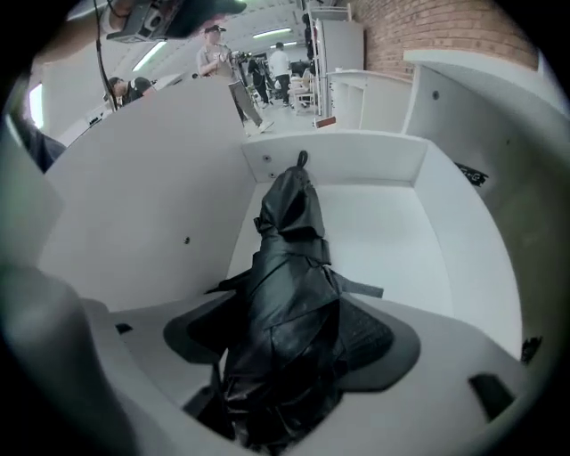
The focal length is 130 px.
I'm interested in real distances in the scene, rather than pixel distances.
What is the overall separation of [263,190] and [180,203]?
14.2 cm

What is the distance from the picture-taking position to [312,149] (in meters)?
0.18

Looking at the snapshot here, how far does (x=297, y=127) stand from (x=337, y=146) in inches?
88.53

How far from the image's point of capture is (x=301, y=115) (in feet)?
7.20

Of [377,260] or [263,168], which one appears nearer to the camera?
[377,260]

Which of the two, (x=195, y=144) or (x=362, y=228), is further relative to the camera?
(x=362, y=228)

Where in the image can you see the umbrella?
(289, 284)

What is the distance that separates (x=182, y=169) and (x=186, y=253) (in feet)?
0.26

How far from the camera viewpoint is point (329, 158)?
183mm

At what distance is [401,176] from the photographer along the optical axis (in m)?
0.18

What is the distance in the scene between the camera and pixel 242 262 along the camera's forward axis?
0.558ft

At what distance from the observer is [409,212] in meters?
0.16

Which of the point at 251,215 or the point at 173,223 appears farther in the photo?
the point at 251,215

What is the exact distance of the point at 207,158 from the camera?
12.8 centimetres

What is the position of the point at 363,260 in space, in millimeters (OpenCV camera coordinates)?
(90, 39, 144)

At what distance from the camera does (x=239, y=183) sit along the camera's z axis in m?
0.19

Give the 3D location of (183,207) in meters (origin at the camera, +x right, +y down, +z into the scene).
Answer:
(-0.097, -0.018, 0.107)

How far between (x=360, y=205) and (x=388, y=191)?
6.2 centimetres
